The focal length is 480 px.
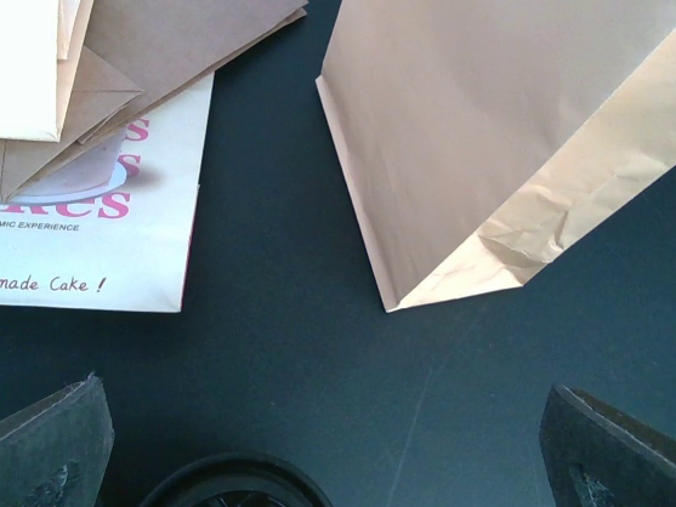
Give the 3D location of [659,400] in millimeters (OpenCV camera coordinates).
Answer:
(221, 101, 331)

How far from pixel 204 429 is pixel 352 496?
3.59 inches

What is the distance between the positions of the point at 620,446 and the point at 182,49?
1.267 ft

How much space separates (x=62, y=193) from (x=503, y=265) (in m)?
0.288

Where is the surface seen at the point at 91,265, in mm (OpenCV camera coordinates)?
(-143, 7, 271)

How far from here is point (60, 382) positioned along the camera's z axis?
26.3cm

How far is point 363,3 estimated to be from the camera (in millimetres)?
303

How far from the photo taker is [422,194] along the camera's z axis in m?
0.265

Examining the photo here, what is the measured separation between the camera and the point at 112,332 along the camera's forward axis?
28.0 centimetres

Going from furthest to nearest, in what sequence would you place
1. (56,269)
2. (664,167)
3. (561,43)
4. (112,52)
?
(112,52) → (56,269) → (664,167) → (561,43)

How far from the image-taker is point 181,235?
0.961ft

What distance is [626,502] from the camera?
71 mm

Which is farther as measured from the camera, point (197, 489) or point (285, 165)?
point (285, 165)

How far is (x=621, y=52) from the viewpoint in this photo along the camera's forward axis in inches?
5.76

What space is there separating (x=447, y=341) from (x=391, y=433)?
7.2 cm

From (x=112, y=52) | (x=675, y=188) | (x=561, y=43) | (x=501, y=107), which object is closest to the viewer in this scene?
(x=561, y=43)

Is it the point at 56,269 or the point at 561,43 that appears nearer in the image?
the point at 561,43

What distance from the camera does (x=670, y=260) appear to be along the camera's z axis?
1.280 feet

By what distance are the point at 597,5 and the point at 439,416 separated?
0.232m

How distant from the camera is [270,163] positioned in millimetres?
357

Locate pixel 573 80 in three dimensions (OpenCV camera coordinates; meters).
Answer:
(0.081, -0.059, 0.164)

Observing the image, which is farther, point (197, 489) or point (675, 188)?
point (675, 188)

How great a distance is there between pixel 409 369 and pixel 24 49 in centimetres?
30.7
